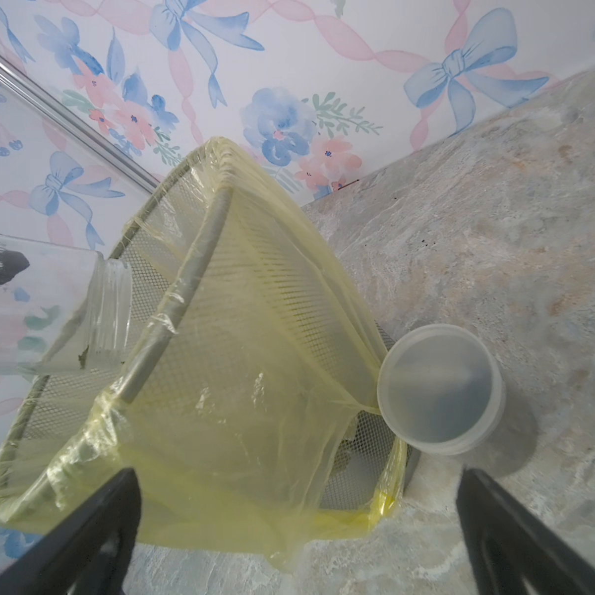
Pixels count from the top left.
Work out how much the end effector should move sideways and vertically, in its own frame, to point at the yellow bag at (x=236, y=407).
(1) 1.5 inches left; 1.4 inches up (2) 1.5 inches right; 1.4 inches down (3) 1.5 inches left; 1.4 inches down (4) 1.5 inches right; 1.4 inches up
3

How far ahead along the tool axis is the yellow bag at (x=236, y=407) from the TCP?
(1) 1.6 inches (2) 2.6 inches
2

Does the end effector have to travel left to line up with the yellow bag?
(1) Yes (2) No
1

